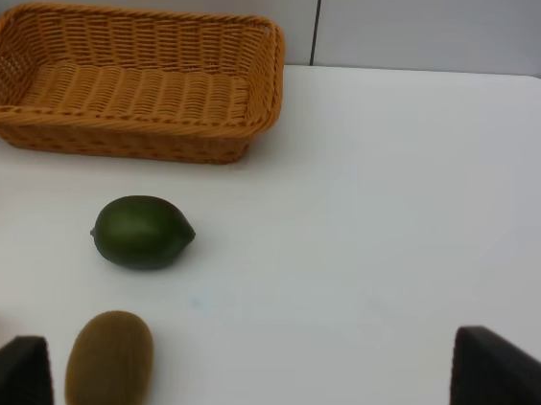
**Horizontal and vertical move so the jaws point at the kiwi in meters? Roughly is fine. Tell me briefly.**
0.08 m left and 0.15 m down, then it's aligned.

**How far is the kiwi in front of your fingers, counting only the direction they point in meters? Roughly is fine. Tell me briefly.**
Around 0.20 m forward.

